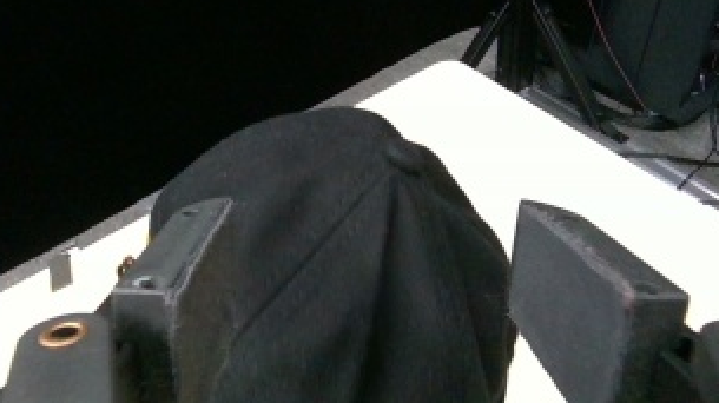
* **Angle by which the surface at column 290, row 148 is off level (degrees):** 8
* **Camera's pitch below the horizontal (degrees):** 47
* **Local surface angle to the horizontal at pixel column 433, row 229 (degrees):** 49
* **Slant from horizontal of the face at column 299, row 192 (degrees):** 28
